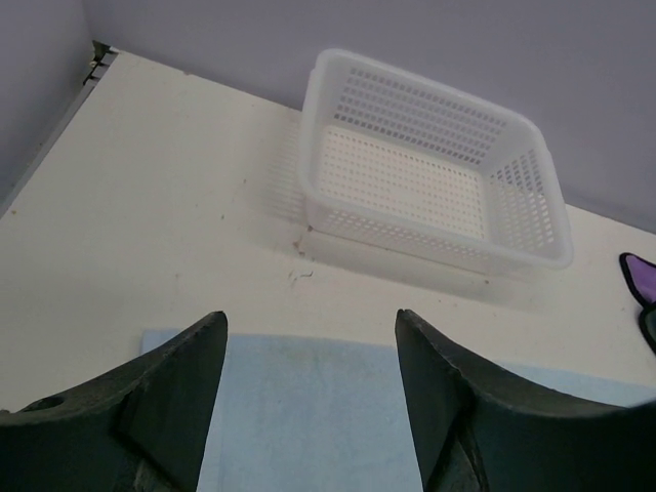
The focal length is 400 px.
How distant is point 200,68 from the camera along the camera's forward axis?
1.889 feet

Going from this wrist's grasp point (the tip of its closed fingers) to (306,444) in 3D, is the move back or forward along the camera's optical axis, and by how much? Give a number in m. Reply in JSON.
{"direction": "forward", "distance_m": 0.227}

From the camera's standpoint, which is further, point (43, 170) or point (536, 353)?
point (536, 353)

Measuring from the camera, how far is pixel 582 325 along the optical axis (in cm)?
56.7

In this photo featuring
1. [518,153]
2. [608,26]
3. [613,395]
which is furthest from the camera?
[518,153]

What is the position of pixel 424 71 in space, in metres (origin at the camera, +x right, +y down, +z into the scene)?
(0.125, -0.246, 0.549)

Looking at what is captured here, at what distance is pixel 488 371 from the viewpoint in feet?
0.290

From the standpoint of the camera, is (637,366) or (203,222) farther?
(637,366)

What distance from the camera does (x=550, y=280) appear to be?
0.592 meters

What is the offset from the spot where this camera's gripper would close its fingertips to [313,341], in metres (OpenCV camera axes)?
(-0.015, 0.075, 0.282)

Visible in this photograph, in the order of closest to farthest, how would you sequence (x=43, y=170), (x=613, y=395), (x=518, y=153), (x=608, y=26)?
(x=43, y=170) → (x=608, y=26) → (x=613, y=395) → (x=518, y=153)

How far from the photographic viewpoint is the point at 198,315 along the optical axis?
0.407 meters

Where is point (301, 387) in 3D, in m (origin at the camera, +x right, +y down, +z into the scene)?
(-0.033, 0.140, 0.402)

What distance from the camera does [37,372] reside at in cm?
34.0

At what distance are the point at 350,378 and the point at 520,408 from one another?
0.378 metres

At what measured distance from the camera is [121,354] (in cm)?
36.7

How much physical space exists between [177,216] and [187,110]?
0.170m

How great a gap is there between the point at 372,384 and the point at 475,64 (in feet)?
1.421

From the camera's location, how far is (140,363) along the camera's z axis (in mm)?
94

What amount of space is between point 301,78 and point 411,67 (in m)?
0.156

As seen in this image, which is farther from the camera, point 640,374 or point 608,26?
point 640,374

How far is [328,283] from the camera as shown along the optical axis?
47.1cm

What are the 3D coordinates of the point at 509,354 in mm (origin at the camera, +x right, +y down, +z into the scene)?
(222, 133, 503)

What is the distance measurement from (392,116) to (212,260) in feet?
1.103

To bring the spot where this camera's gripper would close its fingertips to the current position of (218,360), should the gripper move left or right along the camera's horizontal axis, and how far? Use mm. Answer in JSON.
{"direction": "left", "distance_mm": 31}

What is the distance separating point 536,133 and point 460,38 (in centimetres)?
18.1

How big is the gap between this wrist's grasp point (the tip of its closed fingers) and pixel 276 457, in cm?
27.3
